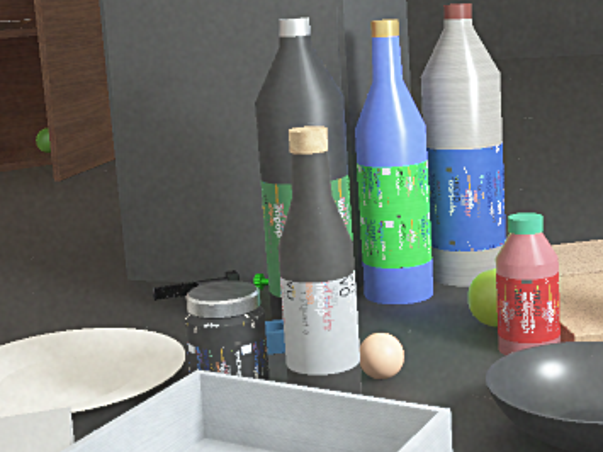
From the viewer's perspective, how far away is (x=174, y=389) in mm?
764

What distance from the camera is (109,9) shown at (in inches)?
47.06

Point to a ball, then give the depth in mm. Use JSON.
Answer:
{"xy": [381, 355], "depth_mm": 881}

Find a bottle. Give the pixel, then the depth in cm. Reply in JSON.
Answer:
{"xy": [527, 286], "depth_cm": 90.8}

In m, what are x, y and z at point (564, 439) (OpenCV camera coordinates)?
(0.179, 0.145, 0.706)

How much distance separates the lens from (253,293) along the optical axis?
2.759 ft

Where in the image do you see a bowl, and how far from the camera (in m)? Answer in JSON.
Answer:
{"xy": [598, 395], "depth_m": 0.815}

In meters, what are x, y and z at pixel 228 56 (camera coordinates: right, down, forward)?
(-0.083, -0.192, 1.157)

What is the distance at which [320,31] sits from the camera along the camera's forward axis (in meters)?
1.113

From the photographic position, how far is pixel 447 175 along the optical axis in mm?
1130

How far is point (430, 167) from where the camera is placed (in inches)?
45.13

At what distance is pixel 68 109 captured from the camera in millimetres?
2037

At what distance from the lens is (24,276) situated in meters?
1.327
